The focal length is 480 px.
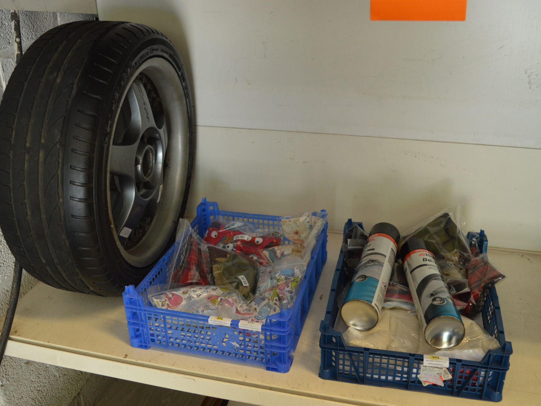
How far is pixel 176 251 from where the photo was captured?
1.10 metres

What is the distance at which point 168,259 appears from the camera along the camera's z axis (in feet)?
3.57

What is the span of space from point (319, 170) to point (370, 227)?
22 cm

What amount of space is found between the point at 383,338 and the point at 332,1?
2.61ft

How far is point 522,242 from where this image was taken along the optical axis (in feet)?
4.22

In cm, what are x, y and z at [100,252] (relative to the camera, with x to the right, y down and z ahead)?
(-32, 9, 90)

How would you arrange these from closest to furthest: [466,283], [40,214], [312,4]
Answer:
[40,214]
[466,283]
[312,4]

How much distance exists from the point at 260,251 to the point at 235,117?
398mm

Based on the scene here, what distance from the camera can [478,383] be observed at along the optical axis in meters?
0.83

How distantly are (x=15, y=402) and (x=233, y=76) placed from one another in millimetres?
954

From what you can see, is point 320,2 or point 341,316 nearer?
point 341,316

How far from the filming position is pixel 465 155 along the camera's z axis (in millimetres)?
1239

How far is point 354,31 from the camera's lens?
118 centimetres

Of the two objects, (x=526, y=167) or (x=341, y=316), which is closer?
(x=341, y=316)

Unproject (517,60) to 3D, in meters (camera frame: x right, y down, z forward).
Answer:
(0.58, -0.33, 1.13)

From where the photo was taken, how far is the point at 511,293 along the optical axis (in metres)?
1.12

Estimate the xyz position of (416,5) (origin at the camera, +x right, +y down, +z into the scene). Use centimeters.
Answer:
(34, -46, 112)

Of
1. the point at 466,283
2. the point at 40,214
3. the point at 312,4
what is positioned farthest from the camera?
the point at 312,4

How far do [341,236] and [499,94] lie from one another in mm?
540

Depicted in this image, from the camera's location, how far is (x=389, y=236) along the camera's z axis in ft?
3.50

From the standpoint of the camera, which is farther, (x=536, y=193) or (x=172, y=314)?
(x=536, y=193)

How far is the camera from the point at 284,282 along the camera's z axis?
1.03 metres

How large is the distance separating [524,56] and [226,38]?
2.39 feet
